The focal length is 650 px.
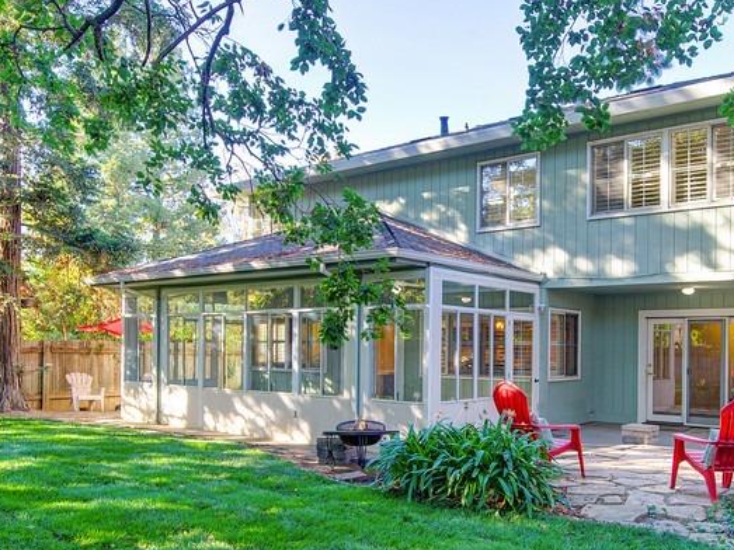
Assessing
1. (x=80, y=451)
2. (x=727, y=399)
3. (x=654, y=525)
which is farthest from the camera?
(x=727, y=399)

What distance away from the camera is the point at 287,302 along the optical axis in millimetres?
10565

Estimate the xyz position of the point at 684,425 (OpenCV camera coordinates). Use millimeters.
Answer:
(5528, 2625, 10558)

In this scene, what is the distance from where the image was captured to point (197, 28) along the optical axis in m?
5.83

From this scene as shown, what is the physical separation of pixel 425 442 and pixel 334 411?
12.9 feet

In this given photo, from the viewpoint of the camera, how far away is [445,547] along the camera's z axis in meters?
4.27

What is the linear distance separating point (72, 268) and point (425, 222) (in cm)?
902

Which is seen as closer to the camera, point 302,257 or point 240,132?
point 240,132

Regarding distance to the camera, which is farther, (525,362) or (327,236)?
(525,362)

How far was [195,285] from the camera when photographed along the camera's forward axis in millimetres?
12049

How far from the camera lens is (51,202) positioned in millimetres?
13843

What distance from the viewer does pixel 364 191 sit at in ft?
44.0

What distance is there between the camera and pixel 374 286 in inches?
246

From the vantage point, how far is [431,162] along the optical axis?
40.3ft

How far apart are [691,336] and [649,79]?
715 centimetres

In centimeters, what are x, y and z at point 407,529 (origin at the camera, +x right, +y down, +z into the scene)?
(32, 193, 474)

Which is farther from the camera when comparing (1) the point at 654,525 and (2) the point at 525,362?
(2) the point at 525,362

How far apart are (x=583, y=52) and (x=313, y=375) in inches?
263

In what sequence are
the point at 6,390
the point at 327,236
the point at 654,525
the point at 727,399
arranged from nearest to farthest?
1. the point at 654,525
2. the point at 327,236
3. the point at 727,399
4. the point at 6,390

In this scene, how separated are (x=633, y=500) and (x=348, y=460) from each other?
3298 mm

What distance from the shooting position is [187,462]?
25.2ft

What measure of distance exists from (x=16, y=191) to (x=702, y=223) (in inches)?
490

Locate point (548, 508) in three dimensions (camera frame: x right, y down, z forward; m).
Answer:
(1.55, 2.00, 5.25)
